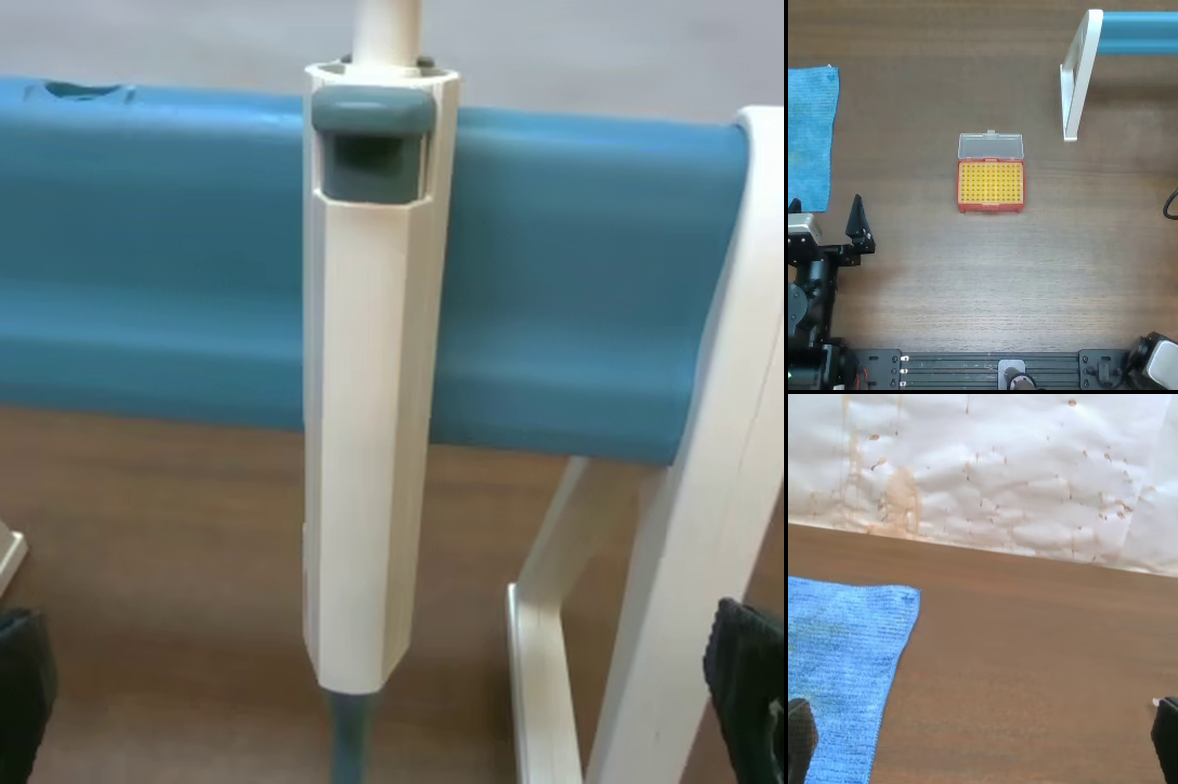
Sighting down the gripper, is the pipette located at (378, 373) within 2.7 cm of that line?
Answer: Yes.
How far is it, along the gripper's heading, from the fingertips to the pipette located at (378, 373) in cm?
Answer: Approx. 4.8 cm.
